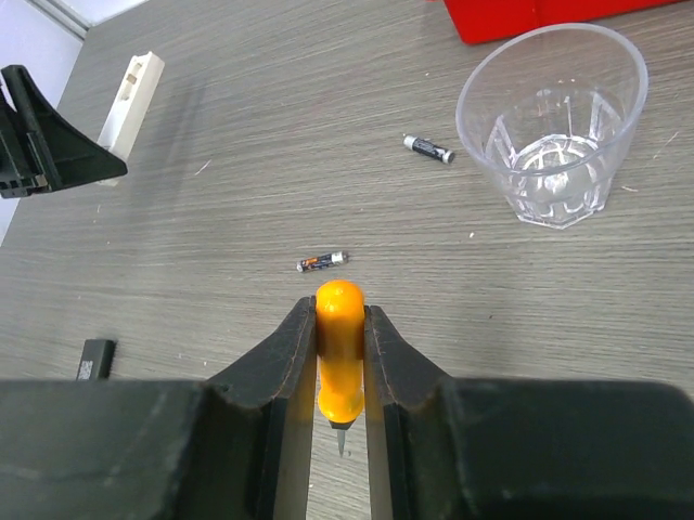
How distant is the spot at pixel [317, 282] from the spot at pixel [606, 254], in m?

around 0.200 m

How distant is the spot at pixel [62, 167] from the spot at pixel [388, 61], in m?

around 0.302 m

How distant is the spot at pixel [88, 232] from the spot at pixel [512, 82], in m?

around 0.522 m

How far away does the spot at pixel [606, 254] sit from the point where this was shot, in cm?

around 24.5 cm

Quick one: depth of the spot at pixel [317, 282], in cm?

around 34.0 cm

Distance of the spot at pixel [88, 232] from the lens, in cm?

around 53.5 cm

